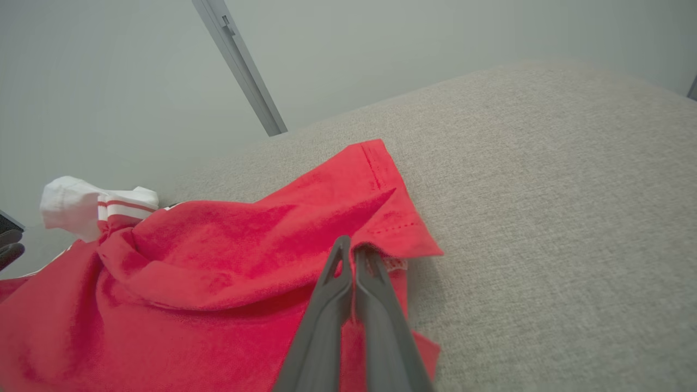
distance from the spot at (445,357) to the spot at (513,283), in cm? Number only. 5.0
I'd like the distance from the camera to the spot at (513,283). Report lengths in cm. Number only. 12.9
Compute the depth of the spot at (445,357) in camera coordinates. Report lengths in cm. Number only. 11.6
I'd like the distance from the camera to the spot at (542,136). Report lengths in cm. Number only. 20.0
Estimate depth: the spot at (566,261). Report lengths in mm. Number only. 130
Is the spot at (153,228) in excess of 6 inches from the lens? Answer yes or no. yes
